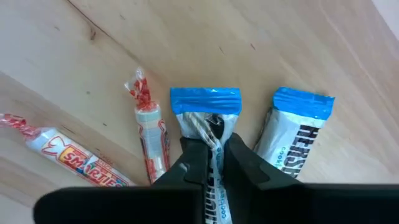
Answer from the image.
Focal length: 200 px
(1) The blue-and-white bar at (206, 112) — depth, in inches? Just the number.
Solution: 3.7
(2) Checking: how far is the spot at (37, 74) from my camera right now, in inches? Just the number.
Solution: 3.7
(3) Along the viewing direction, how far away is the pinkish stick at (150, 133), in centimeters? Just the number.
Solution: 9.7
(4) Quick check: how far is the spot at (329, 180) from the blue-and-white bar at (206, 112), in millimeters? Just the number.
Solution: 96
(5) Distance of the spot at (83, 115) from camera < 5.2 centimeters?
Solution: no
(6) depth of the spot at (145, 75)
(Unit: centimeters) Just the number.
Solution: 9.6
